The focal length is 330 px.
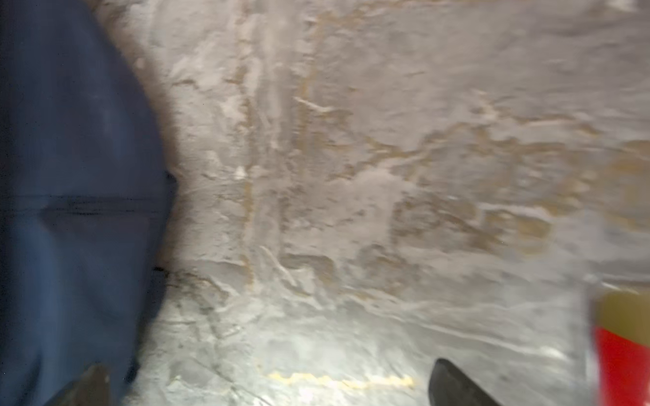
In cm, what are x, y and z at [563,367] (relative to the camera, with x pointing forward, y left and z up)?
(12.6, -7.6, -5.0)

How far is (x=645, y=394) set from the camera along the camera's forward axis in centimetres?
11.5

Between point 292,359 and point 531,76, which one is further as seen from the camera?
point 292,359

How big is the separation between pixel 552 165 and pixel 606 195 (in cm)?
1.6

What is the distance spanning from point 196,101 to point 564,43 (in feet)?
0.481

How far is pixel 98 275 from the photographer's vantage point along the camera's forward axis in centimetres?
12.0

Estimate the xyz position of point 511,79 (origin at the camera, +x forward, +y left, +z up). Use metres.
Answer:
(0.125, -0.062, 0.040)

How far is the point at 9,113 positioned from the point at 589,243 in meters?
0.214

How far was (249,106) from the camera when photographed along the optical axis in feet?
0.490

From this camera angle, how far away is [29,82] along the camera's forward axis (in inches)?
4.56

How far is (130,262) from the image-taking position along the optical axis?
129mm

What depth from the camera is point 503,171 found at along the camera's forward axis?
0.127 metres

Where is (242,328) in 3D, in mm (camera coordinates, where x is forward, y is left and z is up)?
(155, 41, -57)

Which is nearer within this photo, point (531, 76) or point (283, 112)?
point (531, 76)

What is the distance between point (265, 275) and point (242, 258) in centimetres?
1.4

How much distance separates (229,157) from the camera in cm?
15.3

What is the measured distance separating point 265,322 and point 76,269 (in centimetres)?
8.3

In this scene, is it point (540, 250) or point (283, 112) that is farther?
point (283, 112)

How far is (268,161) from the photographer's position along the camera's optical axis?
0.148 metres

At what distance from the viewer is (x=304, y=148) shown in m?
0.144

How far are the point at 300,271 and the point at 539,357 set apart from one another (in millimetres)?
87
